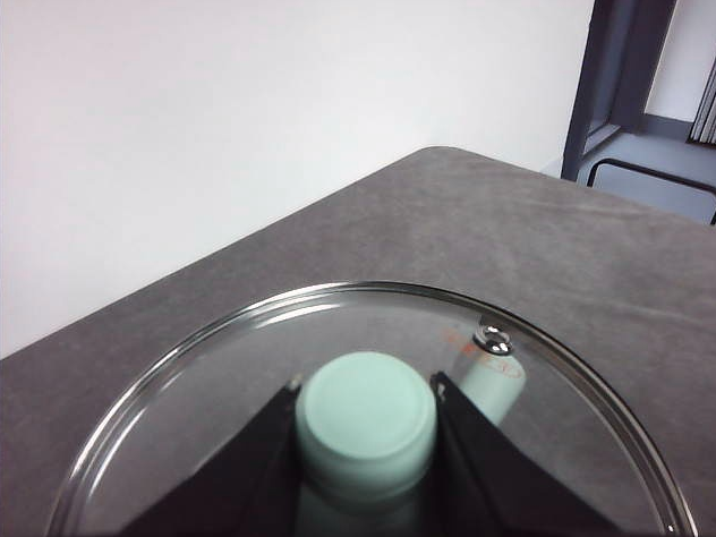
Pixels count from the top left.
camera depth of the spot at pixel [238, 139] - 58.3 cm
the spot at pixel [385, 472] depth (from camera) - 9.9 cm
the spot at pixel [238, 139] to the spot at pixel [640, 365] straight line - 46.9 cm
depth at the spot at pixel [274, 275] - 57.7 cm
the spot at pixel [640, 365] depth from viewpoint - 46.2 cm
the spot at pixel [567, 121] z distance from camera - 129.8 cm
3D distance between the spot at pixel [274, 275] and the spot at pixel [467, 130] - 54.0 cm
measured depth of the spot at pixel [467, 130] - 94.6 cm
